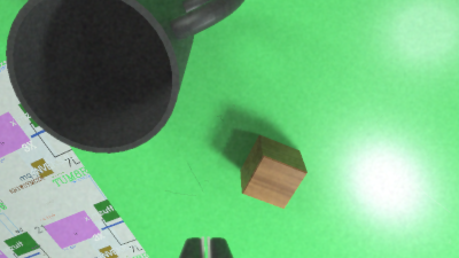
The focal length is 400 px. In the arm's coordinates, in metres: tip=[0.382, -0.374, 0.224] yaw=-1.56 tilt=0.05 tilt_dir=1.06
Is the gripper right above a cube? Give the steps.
Cube: at (272, 172)
Spot straight below the gripper: (215, 62)
Offset right in the picture: about 0.041 m
Offset up in the picture: about -0.069 m
Picture right, in the arm's axes = (cos(yaw), sin(yaw)) = (cos(-1.56), sin(-1.56)) = (0.011, -1.000)
Picture up, in the arm's axes = (-sin(yaw), cos(yaw)) = (1.000, 0.011)
Move = offset right * picture right + offset up * picture up = 0.041 * (0.011, -1.000) + (-0.069) * (1.000, 0.011) = (-0.069, -0.042) m
Target = tip + move = (0.382, -0.374) + (-0.069, -0.042) = (0.313, -0.416) m
Length of the move = sqrt((-0.069)^2 + (-0.042)^2) = 0.081 m
Lined up (within 0.02 m)? 0.081 >= 0.02, so no
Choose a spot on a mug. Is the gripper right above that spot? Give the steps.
Mug: at (109, 53)
Spot straight below the gripper: (215, 62)
Offset right in the picture: about -0.075 m
Offset up in the picture: about 0.007 m
Picture right, in the arm's axes = (cos(yaw), sin(yaw)) = (cos(-1.56), sin(-1.56)) = (0.011, -1.000)
Picture up, in the arm's axes = (-sin(yaw), cos(yaw)) = (1.000, 0.011)
Move = offset right * picture right + offset up * picture up = -0.075 * (0.011, -1.000) + 0.007 * (1.000, 0.011) = (0.006, 0.075) m
Target = tip + move = (0.382, -0.374) + (0.006, 0.075) = (0.388, -0.299) m
Length of the move = sqrt(0.006^2 + 0.075^2) = 0.075 m
Lined up (within 0.02 m)? 0.075 >= 0.02, so no
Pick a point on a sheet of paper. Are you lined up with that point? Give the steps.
Sheet of paper: at (6, 218)
Spot straight below the gripper: (215, 62)
Offset right in the picture: about -0.191 m
Offset up in the picture: about -0.144 m
Picture right, in the arm's axes = (cos(yaw), sin(yaw)) = (cos(-1.56), sin(-1.56)) = (0.011, -1.000)
Picture up, in the arm's axes = (-sin(yaw), cos(yaw)) = (1.000, 0.011)
Move = offset right * picture right + offset up * picture up = -0.191 * (0.011, -1.000) + (-0.144) * (1.000, 0.011) = (-0.146, 0.189) m
Target = tip + move = (0.382, -0.374) + (-0.146, 0.189) = (0.236, -0.185) m
Length of the move = sqrt((-0.146)^2 + 0.189^2) = 0.239 m
Lined up (within 0.02 m)? 0.239 >= 0.02, so no
